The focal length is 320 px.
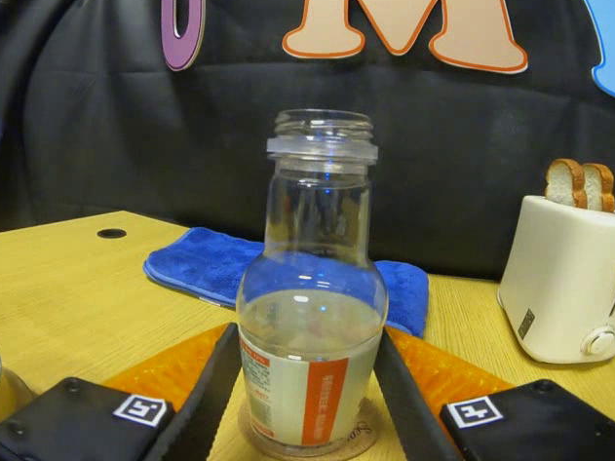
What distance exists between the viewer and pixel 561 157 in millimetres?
315

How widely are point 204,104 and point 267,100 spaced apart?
0.128m

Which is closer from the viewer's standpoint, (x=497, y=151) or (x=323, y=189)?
(x=323, y=189)

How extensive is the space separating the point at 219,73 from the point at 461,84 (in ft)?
1.258

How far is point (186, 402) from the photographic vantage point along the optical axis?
0.274ft

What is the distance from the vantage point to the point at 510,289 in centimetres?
32.0

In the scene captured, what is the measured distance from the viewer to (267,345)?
10.7cm

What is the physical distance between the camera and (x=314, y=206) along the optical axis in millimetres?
103

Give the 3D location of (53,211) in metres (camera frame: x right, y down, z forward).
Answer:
(-0.735, -0.032, 0.681)

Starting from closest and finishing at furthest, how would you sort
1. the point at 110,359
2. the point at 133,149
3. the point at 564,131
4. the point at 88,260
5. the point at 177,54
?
1. the point at 110,359
2. the point at 564,131
3. the point at 88,260
4. the point at 177,54
5. the point at 133,149

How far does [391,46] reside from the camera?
34.7 cm

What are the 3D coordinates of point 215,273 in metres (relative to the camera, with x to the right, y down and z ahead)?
(-0.108, 0.060, 0.359)

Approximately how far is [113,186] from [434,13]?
76.1 centimetres

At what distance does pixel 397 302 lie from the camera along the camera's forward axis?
0.284 m

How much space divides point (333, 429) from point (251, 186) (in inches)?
17.30

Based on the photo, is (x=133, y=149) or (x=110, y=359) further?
(x=133, y=149)

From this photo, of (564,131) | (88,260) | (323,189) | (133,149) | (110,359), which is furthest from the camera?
(133,149)

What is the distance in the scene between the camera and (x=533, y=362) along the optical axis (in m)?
0.219

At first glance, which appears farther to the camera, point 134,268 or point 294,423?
point 134,268

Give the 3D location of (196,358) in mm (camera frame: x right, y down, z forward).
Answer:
(-46, 62, 115)

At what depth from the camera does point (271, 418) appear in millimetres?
121

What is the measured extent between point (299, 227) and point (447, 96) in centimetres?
36.6

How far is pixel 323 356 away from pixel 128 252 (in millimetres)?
447
